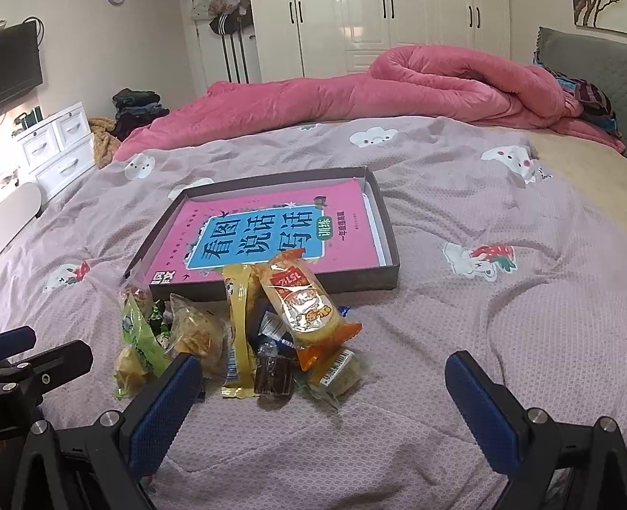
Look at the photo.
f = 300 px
What is the distance between the camera and the spot at <239, 165>? [centimeters] Round it. Spell it out. fifty-four centimetres
In this picture, how far from the camera is the spot at <122, 228>? [centimeters] Round it. Spell it out. forty-one centimetres
In this picture, how far from the camera is the spot at <388, 184>? [centimeters] Round it. Spell it out. forty-two centimetres
What is the distance between the camera and the spot at <543, 78>? [centimeters] Round it. Spell it out. seventy centimetres
Camera-to-spot at <282, 381> range? [centimeters] Round it. Spell it out. twenty centimetres
Can you tell if the spot at <283, 338> is more than 46 centimetres away from the camera? Yes or no? no
how far is it the spot at <388, 184> to the spot at <283, 338>
[centimeters] Round it. Spell it out. twenty-nine centimetres
What's the length of the vector from the spot at <282, 381> to the spot at <122, 228>? [centimeters] Round it. Spell it out. thirty-nine centimetres
